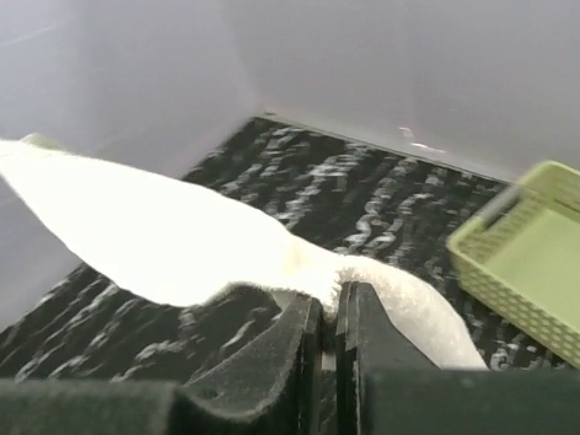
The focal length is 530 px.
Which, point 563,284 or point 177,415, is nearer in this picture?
point 177,415

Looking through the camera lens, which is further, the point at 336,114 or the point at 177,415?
the point at 336,114

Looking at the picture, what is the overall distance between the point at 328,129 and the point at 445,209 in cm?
31.7

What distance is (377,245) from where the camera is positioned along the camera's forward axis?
2.531ft

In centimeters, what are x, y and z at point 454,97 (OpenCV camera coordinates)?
(25.0, -18.2, 78.8)

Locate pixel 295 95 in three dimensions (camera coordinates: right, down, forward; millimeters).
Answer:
(14, -236, 1046)

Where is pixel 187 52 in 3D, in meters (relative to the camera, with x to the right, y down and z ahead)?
(-0.179, -0.295, 0.991)

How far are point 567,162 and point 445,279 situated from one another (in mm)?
251

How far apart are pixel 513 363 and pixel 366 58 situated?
0.52 meters

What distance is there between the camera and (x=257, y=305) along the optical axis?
754mm

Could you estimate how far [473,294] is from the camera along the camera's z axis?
0.64 metres

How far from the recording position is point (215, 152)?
3.481ft

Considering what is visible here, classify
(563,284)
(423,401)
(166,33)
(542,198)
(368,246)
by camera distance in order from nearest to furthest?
1. (423,401)
2. (563,284)
3. (542,198)
4. (368,246)
5. (166,33)

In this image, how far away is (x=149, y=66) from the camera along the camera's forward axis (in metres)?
0.95

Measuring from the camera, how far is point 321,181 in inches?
35.89

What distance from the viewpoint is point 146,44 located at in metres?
0.93

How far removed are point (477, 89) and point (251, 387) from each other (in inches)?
29.79

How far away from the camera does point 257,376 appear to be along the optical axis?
0.266 ft

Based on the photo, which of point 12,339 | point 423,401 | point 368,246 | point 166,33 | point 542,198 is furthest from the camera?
point 166,33

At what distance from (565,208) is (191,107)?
0.68 meters

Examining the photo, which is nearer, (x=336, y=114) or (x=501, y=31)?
(x=501, y=31)

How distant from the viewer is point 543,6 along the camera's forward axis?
0.61 meters

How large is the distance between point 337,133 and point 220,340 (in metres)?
0.46
